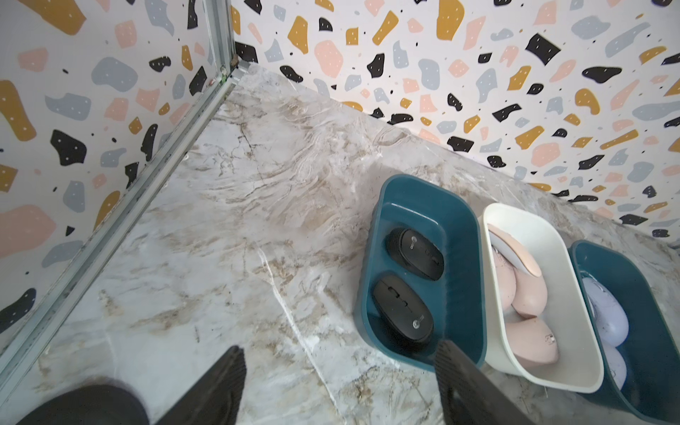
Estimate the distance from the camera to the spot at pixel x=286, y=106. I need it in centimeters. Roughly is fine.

45

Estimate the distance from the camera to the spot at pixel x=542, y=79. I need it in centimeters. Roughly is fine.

40

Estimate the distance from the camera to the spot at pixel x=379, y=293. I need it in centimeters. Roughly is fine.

33

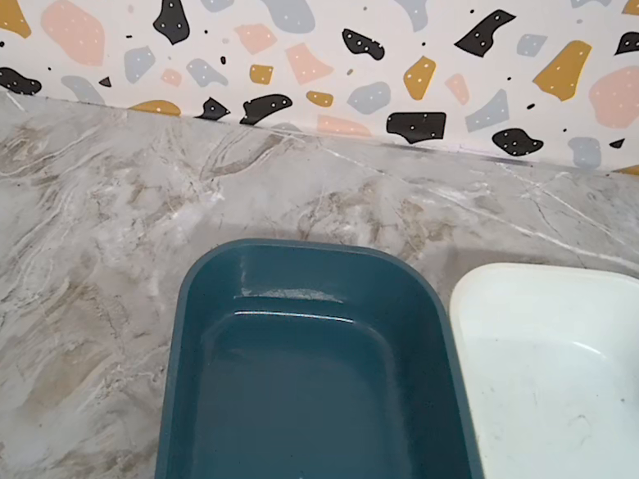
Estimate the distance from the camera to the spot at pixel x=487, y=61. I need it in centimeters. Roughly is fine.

51

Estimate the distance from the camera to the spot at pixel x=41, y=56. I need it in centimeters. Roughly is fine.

48

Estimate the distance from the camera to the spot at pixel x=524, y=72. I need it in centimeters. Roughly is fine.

52

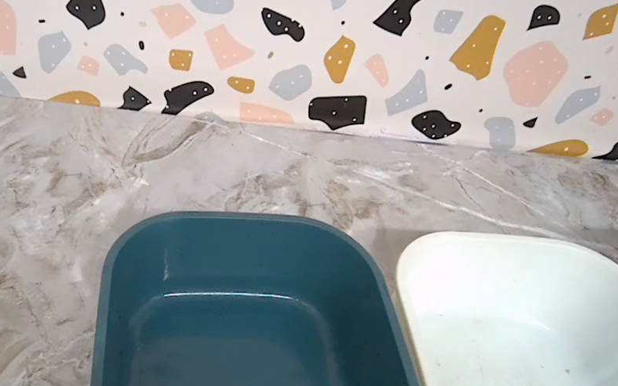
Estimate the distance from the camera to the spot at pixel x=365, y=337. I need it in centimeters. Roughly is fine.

32

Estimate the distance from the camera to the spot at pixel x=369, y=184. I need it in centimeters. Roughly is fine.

48

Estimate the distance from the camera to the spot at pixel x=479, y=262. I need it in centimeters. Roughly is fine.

38

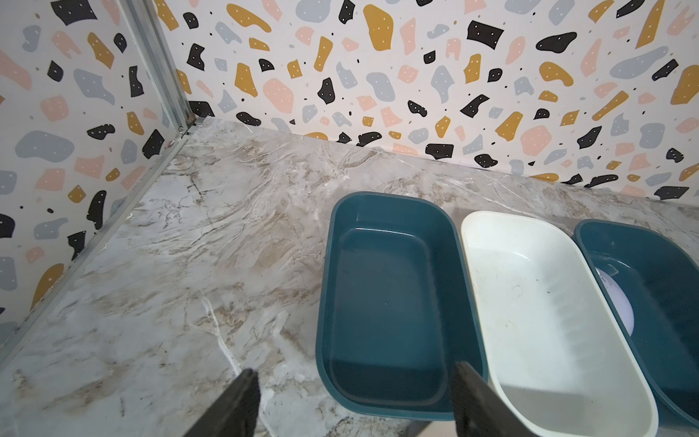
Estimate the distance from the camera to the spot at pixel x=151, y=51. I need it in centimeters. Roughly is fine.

44

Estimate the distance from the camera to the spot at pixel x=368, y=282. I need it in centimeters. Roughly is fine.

35

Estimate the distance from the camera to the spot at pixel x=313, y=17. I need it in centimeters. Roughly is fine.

41

